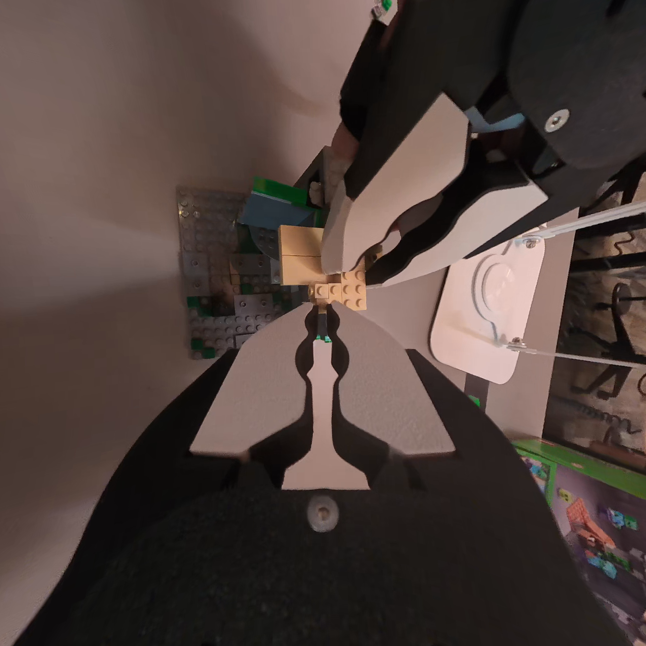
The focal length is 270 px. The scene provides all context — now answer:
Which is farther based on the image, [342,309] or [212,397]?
[342,309]

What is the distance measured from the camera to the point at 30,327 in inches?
6.67

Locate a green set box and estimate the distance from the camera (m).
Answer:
[594,507], 0.296 m

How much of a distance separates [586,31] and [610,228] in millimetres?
2125

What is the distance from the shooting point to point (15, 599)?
0.172 meters

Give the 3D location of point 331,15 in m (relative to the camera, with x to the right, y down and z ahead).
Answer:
(0.008, -0.275, 0.242)

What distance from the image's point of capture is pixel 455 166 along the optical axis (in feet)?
0.305

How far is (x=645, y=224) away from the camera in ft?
4.372

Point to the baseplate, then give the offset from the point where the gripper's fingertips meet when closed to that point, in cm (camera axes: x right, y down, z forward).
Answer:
(195, 244), offset (-9.6, -5.1, 6.1)

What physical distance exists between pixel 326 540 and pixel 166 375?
0.641 ft

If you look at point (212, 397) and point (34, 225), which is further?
point (34, 225)

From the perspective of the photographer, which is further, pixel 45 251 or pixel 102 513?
pixel 45 251

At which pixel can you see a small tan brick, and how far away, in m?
[321, 290], 0.144 m

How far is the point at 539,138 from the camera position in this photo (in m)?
0.092

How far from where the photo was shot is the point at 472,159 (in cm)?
11.6

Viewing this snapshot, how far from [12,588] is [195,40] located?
391mm

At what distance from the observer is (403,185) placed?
3.88 inches

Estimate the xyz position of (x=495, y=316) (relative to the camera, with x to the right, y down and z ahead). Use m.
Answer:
(0.220, -0.009, 0.347)

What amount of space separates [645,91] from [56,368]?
0.972 ft

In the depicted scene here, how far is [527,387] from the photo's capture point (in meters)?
0.399
